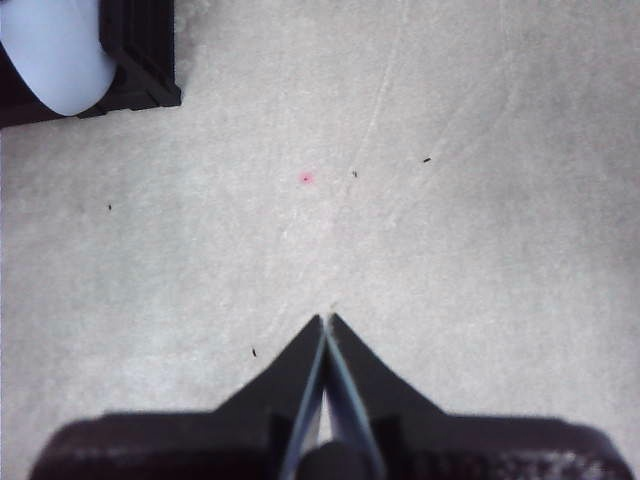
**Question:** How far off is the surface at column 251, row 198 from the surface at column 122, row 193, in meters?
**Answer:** ~0.109 meters

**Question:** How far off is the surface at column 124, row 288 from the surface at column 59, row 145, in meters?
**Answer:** ~0.139 meters

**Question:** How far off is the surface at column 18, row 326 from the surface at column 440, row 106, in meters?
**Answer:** ~0.373 meters

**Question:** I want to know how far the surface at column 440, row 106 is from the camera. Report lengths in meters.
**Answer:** Roughly 0.338 meters from the viewpoint.

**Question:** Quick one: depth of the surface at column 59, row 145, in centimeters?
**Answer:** The surface at column 59, row 145 sits about 38.3 centimeters away.

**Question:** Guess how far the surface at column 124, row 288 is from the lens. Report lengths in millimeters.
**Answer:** It's 354 millimeters away.

